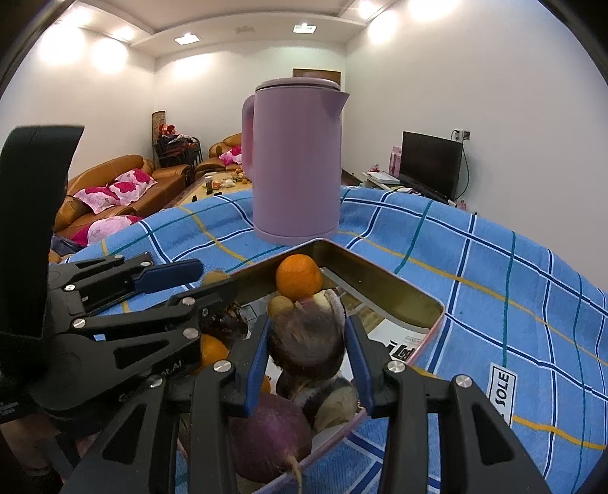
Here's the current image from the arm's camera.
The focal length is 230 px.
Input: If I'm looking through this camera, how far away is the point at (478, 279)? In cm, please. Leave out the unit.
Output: 24.8
